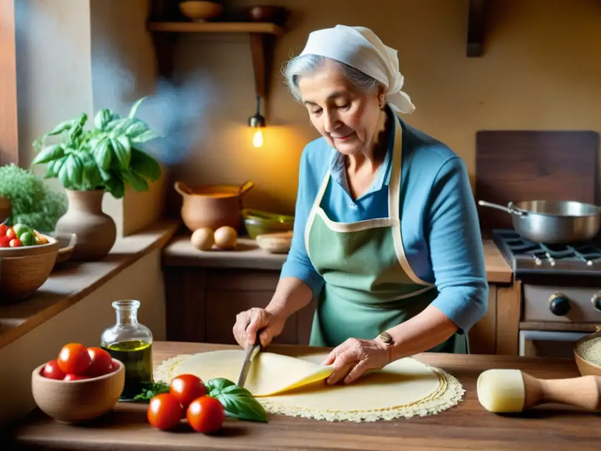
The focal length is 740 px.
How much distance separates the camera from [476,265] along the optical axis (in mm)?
1575

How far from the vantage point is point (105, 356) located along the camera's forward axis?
122 centimetres

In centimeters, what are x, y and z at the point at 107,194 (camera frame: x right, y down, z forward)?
(-64, -10, 245)

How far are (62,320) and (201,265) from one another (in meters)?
0.87

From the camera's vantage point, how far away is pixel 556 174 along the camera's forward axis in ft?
9.61

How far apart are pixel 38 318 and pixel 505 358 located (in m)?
0.97

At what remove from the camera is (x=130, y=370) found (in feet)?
4.28

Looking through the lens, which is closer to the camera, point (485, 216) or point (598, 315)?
point (598, 315)

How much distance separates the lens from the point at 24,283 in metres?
1.52

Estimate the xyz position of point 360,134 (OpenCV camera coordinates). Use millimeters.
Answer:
(130, -197, 1592)

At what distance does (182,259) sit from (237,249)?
206 millimetres

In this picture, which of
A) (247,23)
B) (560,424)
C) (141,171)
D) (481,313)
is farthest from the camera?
(247,23)

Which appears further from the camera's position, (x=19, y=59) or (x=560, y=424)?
(x=19, y=59)

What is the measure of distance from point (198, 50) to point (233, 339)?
3.88ft

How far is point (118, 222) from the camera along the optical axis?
248 cm

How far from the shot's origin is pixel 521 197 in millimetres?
2945

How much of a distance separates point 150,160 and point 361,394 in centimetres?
101

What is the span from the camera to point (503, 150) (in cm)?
295

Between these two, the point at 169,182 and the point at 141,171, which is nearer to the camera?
the point at 141,171

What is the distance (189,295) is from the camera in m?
2.64

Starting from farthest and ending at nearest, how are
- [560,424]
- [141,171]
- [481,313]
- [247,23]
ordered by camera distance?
[247,23] → [141,171] → [481,313] → [560,424]

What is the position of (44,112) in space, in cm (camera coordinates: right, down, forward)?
(-81, -36, 232)

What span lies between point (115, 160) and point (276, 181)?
1.12 metres
